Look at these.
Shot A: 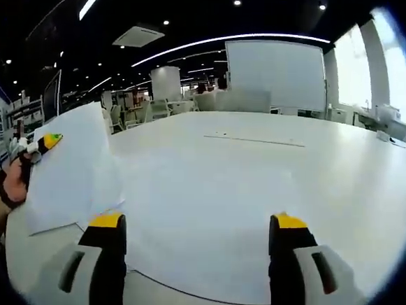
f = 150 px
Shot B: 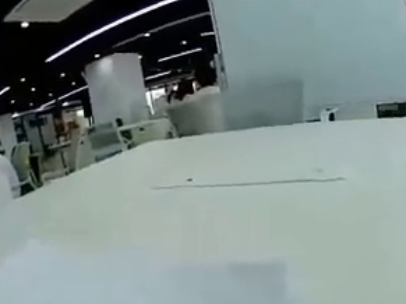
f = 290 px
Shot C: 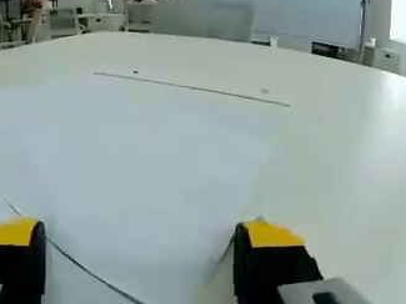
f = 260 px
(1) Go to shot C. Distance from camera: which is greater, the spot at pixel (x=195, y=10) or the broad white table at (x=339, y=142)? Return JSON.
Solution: {"result": "spot at pixel (x=195, y=10)"}
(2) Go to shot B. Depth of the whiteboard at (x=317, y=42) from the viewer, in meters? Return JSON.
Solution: {"result_m": 1.115}
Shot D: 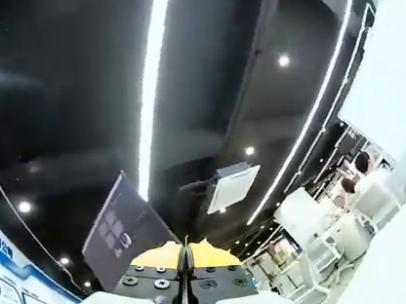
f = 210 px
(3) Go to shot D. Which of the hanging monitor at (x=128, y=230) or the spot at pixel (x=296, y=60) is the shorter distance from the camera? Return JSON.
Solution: {"result": "hanging monitor at (x=128, y=230)"}
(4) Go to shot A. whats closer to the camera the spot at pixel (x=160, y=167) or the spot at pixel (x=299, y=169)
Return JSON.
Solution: {"result": "spot at pixel (x=299, y=169)"}
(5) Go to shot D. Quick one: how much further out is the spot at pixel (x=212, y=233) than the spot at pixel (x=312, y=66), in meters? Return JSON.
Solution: {"result_m": 1.585}
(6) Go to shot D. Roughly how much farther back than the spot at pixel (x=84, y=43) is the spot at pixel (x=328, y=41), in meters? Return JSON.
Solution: {"result_m": 1.510}
